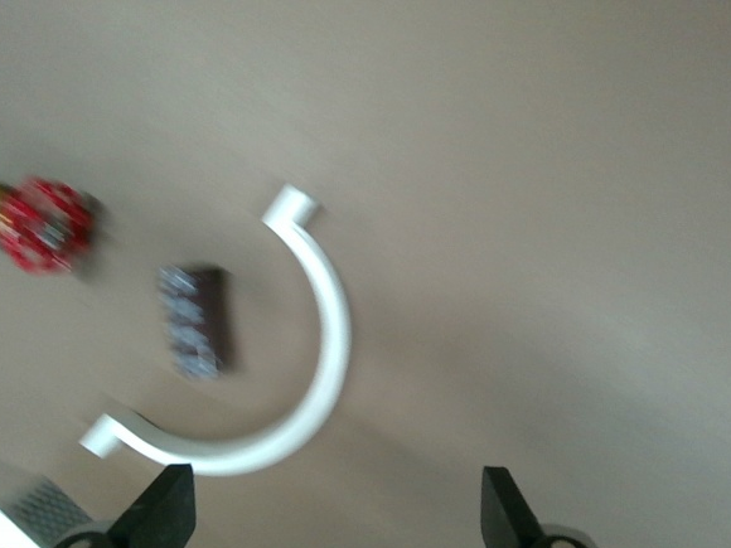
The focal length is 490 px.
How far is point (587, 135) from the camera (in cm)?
26.9
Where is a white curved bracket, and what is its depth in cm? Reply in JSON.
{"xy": [245, 454], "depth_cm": 28.8}
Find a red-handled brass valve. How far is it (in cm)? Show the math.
Location: (40, 221)
Edges: (27, 180), (27, 271)
Size in pixels = 271 - 180 = 91 px
Physical size ≈ 4.7 cm
Depth = focal length · physical size / size in pixels = 490 · 4.7 / 91 = 25.3 cm
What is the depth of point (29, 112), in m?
0.28
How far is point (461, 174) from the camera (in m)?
0.28
